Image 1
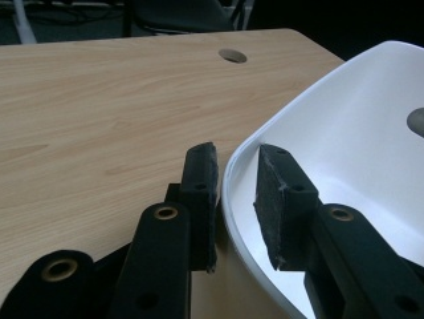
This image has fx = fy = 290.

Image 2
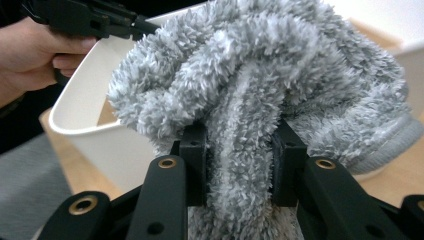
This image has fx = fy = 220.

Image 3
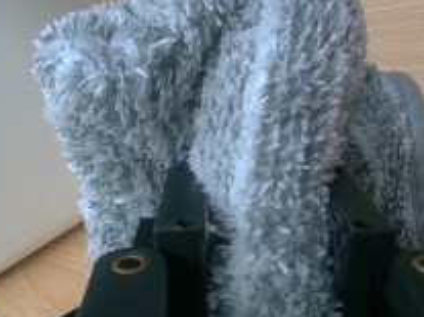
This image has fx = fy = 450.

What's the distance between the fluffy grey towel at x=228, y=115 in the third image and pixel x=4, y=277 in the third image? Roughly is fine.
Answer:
Approx. 249 millimetres
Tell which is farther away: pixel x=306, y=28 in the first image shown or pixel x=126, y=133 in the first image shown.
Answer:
Pixel x=306, y=28 in the first image shown
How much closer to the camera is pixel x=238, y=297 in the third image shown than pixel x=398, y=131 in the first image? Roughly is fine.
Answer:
175 millimetres
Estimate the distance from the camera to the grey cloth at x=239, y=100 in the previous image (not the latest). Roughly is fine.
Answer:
Approx. 81 millimetres
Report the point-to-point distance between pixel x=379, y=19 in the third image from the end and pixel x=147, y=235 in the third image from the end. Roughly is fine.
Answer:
Approx. 1120 millimetres
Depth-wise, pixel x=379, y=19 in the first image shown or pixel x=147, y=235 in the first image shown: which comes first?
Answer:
Pixel x=147, y=235 in the first image shown
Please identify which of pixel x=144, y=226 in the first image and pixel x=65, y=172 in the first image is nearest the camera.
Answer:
Pixel x=144, y=226 in the first image
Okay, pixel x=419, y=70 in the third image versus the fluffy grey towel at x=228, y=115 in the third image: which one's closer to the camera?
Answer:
The fluffy grey towel at x=228, y=115 in the third image
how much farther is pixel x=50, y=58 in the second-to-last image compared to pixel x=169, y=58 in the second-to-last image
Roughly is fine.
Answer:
Approx. 149 millimetres
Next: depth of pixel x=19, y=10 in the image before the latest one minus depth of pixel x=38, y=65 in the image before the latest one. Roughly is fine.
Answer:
Approx. -40 millimetres
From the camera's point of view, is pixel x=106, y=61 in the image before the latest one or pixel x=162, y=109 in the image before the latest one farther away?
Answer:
Pixel x=106, y=61 in the image before the latest one
